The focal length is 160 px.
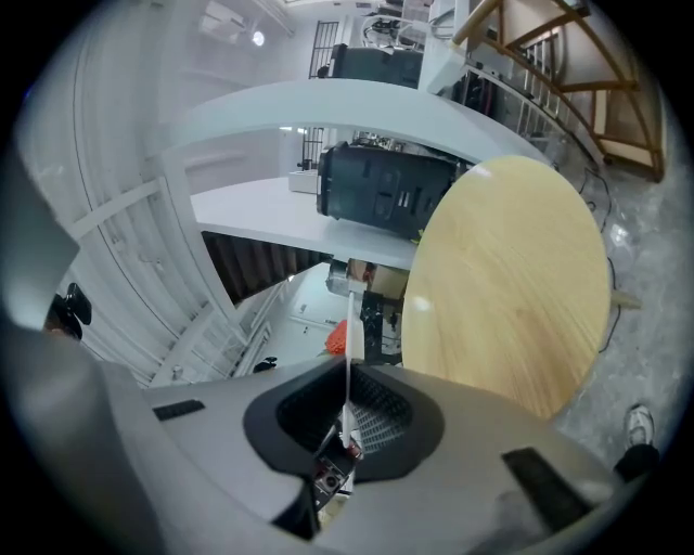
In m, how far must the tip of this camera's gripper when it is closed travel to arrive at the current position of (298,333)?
3.716

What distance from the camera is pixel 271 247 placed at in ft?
7.731

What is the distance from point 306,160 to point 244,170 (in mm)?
2307

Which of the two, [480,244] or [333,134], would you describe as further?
[333,134]

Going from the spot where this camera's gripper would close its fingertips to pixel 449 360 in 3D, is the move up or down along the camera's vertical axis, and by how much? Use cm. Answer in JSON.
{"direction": "down", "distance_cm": 11.1}

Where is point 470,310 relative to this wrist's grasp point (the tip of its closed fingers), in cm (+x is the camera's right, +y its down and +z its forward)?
(21.9, 1.0, 14.0)

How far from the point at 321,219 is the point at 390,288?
87.9 centimetres

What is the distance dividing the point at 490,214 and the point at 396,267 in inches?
37.98

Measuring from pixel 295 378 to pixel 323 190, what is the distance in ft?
3.704

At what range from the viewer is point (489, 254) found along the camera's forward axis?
222 millimetres

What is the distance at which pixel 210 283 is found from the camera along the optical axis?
1.590 m

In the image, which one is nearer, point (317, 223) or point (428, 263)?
point (428, 263)

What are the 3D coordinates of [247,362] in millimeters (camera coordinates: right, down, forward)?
(-1879, 1636, 2549)

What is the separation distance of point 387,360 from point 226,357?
2.945 metres

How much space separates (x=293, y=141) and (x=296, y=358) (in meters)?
6.583

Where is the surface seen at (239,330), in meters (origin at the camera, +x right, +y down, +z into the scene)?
(-1.750, 0.885, 2.256)

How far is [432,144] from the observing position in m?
0.542

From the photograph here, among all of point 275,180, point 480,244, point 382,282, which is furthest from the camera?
point 275,180

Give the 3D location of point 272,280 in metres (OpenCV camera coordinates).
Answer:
(-1.307, 0.096, 2.659)

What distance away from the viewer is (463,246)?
0.985ft

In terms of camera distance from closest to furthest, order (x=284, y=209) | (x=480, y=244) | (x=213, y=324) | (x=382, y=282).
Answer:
(x=480, y=244)
(x=382, y=282)
(x=284, y=209)
(x=213, y=324)

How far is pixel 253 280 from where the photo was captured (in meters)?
2.396

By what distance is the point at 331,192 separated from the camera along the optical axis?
3.438ft

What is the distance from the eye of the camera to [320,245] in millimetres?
1186

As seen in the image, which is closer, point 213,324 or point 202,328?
point 202,328

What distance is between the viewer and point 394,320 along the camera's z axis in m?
1.527

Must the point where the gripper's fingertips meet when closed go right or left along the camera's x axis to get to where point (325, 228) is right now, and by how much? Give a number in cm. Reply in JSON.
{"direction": "left", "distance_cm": 18.8}
